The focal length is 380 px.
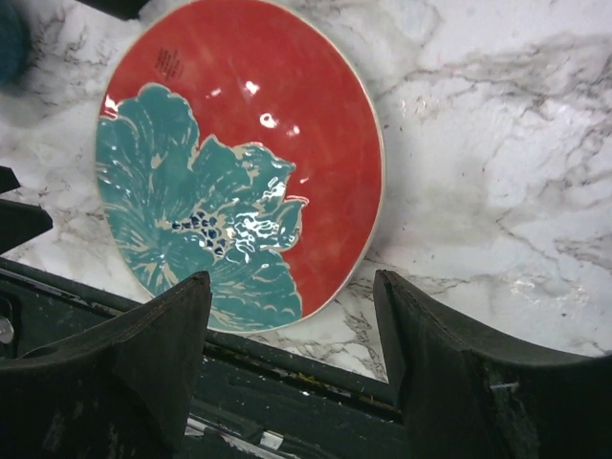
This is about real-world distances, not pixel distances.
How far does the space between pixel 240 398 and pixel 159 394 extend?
224 mm

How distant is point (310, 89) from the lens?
22.2cm

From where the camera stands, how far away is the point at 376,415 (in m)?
0.26

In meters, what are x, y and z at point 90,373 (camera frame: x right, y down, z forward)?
(-0.040, 0.026, 0.067)

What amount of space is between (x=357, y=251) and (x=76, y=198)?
0.26m

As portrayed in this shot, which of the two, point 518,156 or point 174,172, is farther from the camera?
point 174,172

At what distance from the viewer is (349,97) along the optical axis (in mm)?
207

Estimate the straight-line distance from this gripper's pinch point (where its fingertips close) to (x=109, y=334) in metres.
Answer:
0.07

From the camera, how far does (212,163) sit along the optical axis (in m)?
0.26

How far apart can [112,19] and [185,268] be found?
0.20 metres

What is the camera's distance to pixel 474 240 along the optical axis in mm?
221

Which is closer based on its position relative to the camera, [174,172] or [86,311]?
[174,172]

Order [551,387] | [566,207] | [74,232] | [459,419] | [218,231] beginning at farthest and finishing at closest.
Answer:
1. [74,232]
2. [218,231]
3. [566,207]
4. [459,419]
5. [551,387]

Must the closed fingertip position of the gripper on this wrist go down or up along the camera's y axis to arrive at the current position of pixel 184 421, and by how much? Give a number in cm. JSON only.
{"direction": "down", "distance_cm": 4.0}

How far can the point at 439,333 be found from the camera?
0.09 m

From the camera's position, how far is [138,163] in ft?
0.91

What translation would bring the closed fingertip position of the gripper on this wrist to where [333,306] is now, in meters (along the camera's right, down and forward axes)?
(0.022, 0.032, 0.110)

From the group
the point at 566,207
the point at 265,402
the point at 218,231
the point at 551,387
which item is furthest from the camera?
the point at 265,402

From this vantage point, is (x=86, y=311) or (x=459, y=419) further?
(x=86, y=311)

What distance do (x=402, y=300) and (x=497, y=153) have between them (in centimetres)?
14.2

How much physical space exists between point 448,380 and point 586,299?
0.18 meters

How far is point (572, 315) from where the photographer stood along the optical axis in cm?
20.9

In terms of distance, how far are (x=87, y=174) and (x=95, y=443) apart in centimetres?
30.3

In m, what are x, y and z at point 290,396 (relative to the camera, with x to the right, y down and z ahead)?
(-0.014, 0.125, 0.284)

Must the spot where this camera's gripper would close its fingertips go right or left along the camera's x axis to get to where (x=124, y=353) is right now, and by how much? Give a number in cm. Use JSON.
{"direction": "left", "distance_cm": 3.4}

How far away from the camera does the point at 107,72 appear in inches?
11.55

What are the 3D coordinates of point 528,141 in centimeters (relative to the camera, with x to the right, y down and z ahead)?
(12.0, -5.0, 20.3)
